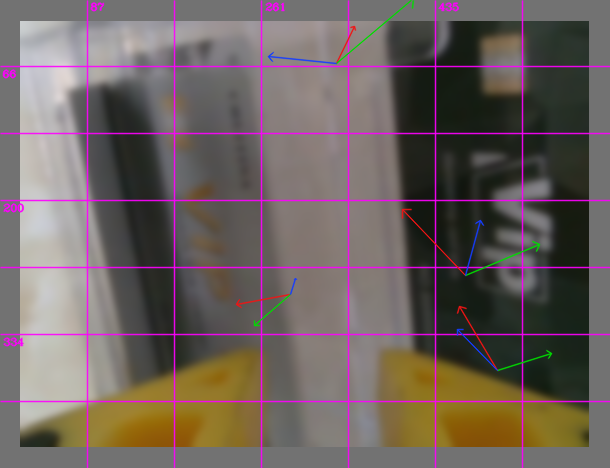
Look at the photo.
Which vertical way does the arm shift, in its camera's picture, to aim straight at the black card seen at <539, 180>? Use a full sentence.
Aiming the end effector at the black card seen at <539, 180> requires, in the camera image, a move up.
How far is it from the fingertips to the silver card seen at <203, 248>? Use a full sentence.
Distance from the claw tips to the silver card seen at <203, 248> is estimated at 0.035 m.
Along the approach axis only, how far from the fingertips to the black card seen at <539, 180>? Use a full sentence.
Looking down the gripper's axis, the fingertips are behind the black card seen at <539, 180> by 0.022 m.
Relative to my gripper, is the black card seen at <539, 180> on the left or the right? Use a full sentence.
The lateral correction needed for the black card seen at <539, 180> is to the right.
